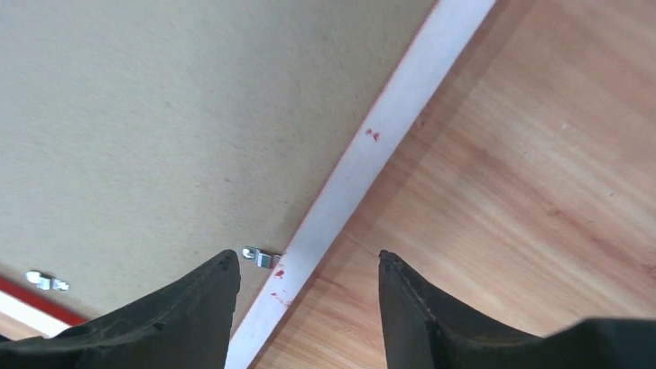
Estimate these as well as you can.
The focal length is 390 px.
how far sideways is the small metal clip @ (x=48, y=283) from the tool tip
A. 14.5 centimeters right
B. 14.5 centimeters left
B

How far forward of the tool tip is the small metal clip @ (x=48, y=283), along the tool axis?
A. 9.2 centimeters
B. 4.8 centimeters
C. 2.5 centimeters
C

